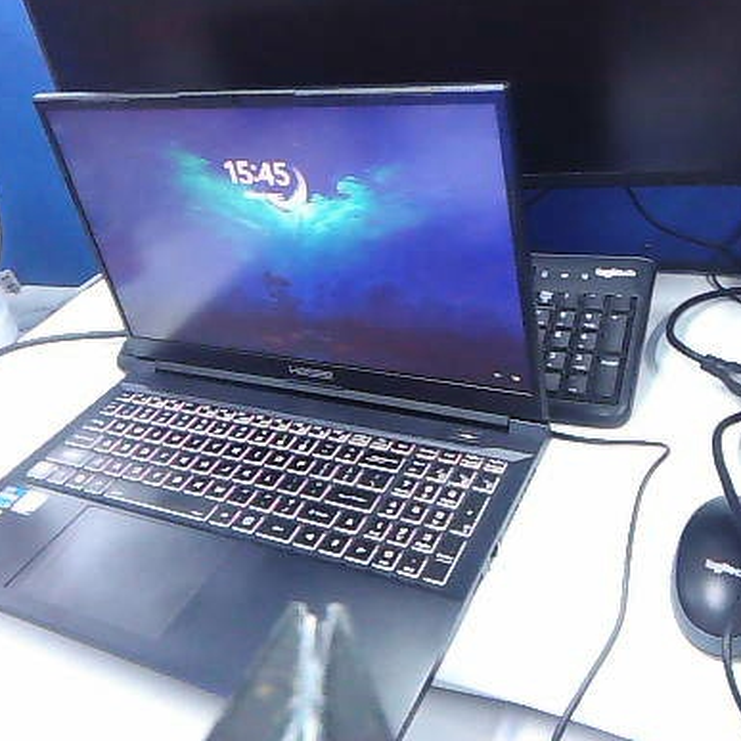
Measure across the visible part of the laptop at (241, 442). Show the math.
Actual size ~ 33.2 cm
Endpoints: (174, 675), (343, 90)
Size in pixels = sqrt((343 - 174)**2 + (675 - 90)**2) = 609 px
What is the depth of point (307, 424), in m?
0.627
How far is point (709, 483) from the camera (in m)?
0.531
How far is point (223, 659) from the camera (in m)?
0.455
